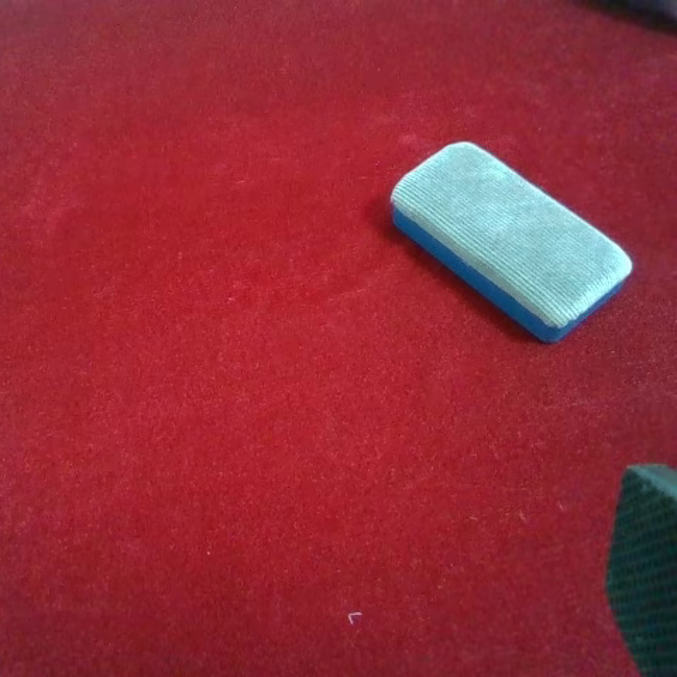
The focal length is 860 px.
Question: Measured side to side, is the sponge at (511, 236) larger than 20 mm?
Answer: Yes.

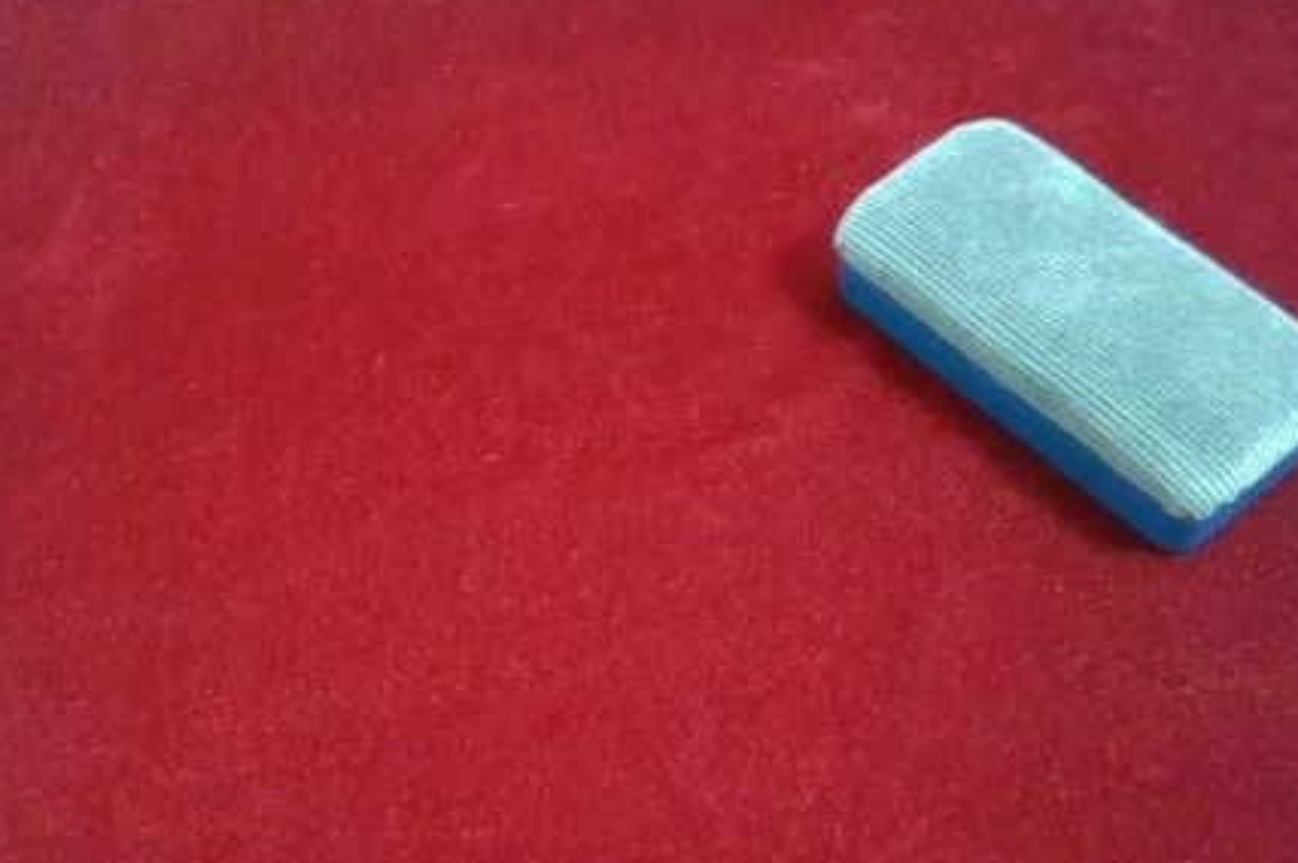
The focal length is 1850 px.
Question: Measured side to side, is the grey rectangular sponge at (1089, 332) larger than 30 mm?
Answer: Yes.

